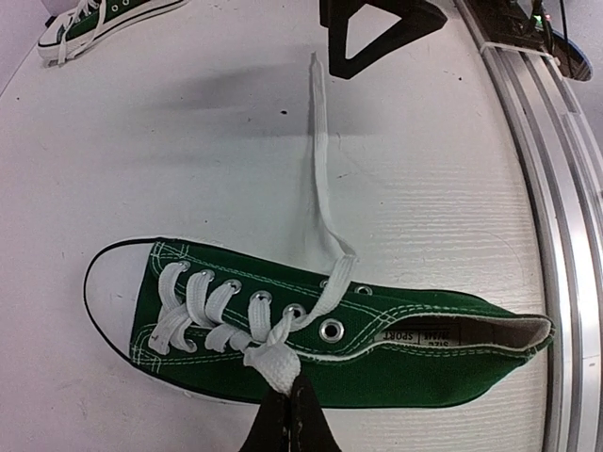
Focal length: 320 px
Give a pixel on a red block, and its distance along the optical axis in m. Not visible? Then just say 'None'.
None
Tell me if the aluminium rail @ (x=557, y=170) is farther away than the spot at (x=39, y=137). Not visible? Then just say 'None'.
no
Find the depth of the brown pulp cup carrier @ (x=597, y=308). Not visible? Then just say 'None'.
None
